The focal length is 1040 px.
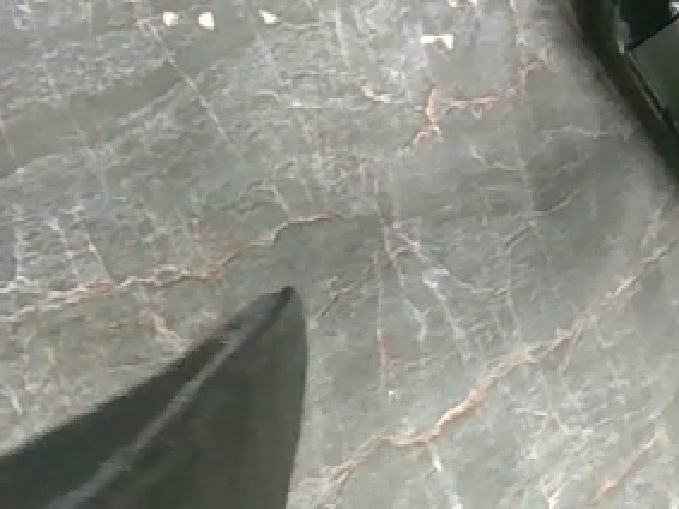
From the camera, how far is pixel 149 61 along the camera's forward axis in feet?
0.606

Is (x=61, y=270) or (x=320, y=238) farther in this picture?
(x=320, y=238)

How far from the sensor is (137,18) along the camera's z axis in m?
0.183

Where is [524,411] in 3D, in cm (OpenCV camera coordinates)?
(4.6, 3.8, 25.3)

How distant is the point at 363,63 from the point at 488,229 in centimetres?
5.2

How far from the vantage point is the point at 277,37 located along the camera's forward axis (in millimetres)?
201

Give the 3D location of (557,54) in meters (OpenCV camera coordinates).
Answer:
(0.055, -0.050, 0.252)

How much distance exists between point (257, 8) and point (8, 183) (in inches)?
2.20

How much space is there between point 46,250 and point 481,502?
120 mm

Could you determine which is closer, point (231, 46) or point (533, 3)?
point (231, 46)

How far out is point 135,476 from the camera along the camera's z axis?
0.292 feet

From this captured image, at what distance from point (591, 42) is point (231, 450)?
17.4 centimetres

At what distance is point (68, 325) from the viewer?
0.590 ft

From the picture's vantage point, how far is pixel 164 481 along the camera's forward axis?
0.095 m

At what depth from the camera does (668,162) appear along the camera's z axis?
0.926ft

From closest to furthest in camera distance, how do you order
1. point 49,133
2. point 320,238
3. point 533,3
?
1. point 49,133
2. point 320,238
3. point 533,3

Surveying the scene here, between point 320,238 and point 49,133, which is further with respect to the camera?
point 320,238

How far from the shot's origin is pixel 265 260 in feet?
0.664

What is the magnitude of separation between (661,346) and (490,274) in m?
0.076

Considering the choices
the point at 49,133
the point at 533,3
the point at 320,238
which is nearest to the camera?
the point at 49,133

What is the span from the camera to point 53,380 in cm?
17.9

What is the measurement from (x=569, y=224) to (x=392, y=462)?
0.077 meters

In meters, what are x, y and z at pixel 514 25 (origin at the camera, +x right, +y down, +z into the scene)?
(0.042, -0.055, 0.242)
